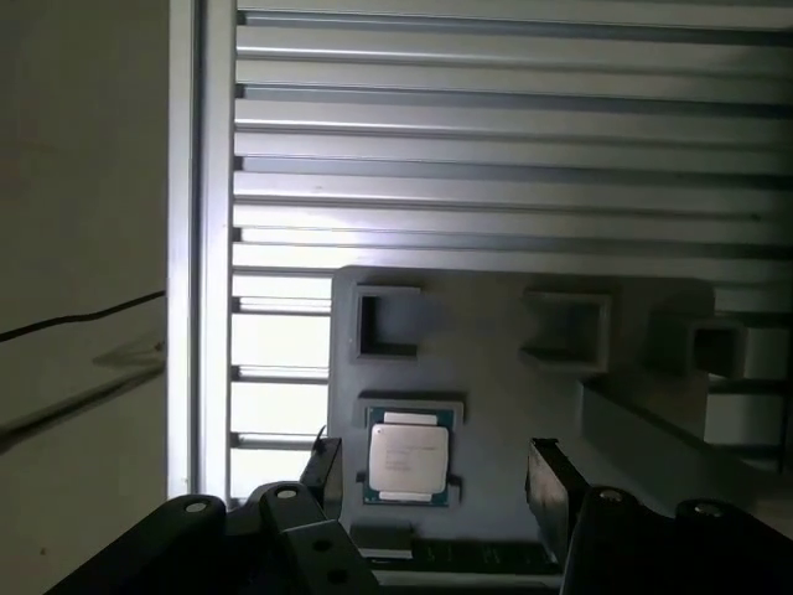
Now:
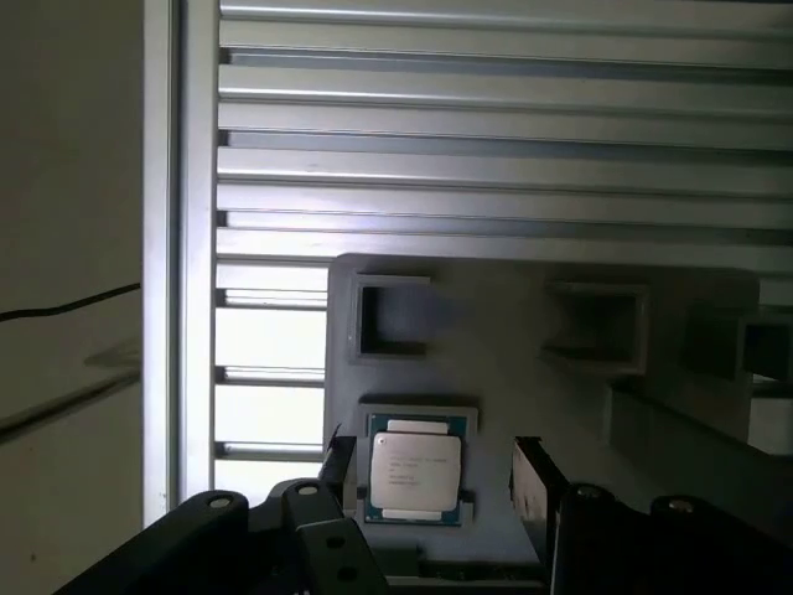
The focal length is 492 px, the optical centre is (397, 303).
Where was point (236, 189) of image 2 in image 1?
[250, 208]
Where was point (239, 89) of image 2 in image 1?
[253, 120]
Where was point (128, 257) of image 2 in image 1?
[135, 259]
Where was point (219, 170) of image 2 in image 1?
[235, 192]
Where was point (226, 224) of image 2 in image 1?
[241, 240]
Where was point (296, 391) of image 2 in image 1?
[303, 387]
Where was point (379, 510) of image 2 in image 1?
[377, 492]
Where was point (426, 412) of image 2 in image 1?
[419, 406]
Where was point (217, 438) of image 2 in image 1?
[233, 429]
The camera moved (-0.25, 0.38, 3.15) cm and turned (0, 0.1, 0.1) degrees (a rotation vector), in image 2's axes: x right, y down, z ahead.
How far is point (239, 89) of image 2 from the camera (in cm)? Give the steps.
Same point in image 1: (253, 120)
Lens distortion: small
Corrected for the turn = (253, 120) rotated by (0, -0.1, -0.1) degrees = (252, 120)
Disparity in y = 120 - 89 = 31 px
Pixels from centre = 120 - 303 = -183 px
Depth = (focal length × move down - pixels from centre × move ahead) / disparity = (492 × 0.38 - (-183) × 3.15) / 31 = (186.96 - (-576.45)) / 31 = 763.41 / 31 = 24.6 cm
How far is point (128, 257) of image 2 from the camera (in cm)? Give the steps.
Same point in image 1: (135, 259)
Lens distortion: small
Corrected for the turn = (135, 259) rotated by (0, -0.1, -0.1) degrees = (134, 259)
Disparity in x = 134 - 128 = 6 px, too small to triangulate
Depth by eye ≈ 104.9 cm
